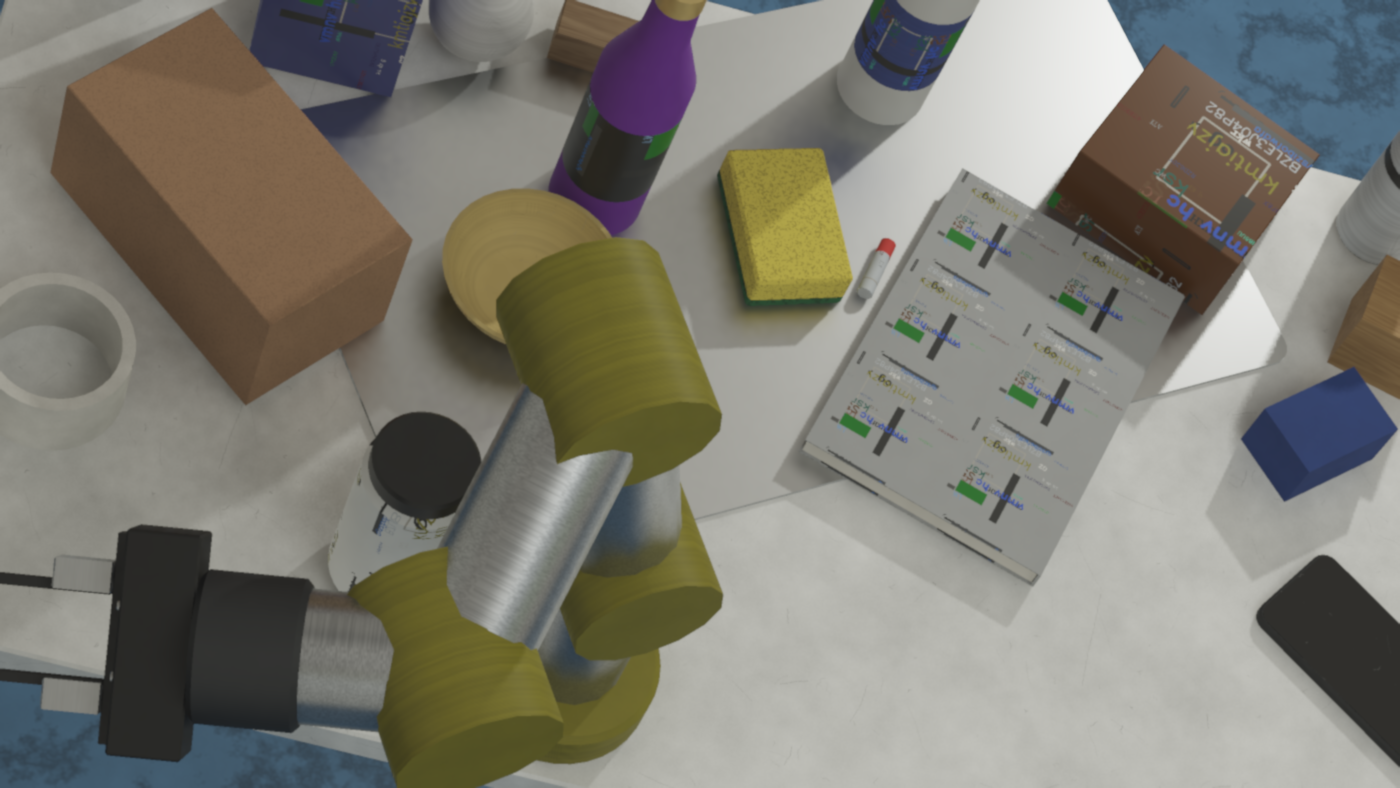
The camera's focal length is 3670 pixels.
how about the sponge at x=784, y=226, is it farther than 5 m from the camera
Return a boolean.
false
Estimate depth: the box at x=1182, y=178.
2.34 m or so.
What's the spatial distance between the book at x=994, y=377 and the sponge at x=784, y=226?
Straight line: 0.16 m.
